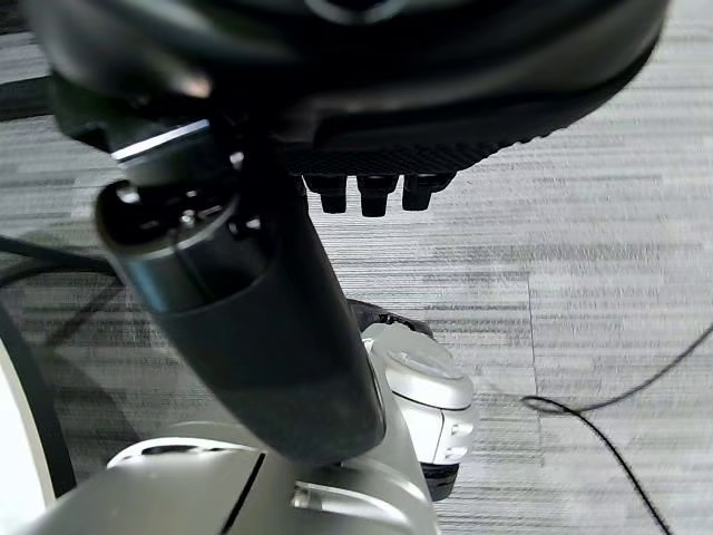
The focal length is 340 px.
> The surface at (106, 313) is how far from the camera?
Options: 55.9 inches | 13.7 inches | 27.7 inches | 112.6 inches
27.7 inches
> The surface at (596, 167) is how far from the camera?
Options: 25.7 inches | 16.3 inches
25.7 inches
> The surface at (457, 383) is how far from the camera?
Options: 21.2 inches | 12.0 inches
12.0 inches
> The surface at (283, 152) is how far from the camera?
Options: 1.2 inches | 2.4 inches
2.4 inches
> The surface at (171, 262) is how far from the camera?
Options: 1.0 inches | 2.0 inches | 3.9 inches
2.0 inches
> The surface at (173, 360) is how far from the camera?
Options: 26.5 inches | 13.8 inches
26.5 inches
